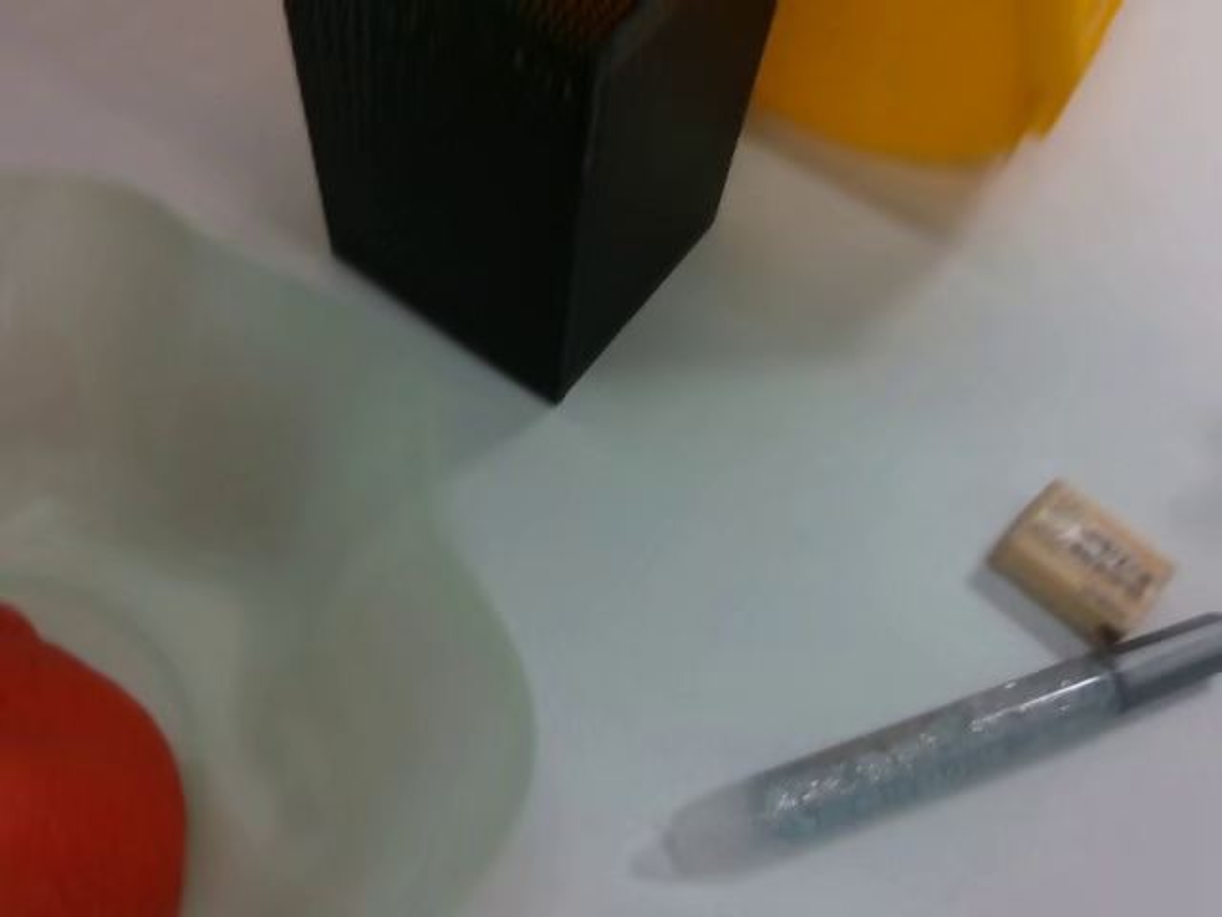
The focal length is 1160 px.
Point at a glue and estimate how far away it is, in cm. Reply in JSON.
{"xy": [938, 744], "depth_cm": 23.8}
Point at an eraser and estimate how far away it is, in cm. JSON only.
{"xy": [1081, 556], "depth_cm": 25.9}
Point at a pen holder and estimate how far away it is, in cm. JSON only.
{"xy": [518, 172], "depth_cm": 21.4}
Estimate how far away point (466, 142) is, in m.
0.215
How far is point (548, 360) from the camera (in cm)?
26.4
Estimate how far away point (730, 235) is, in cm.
30.6
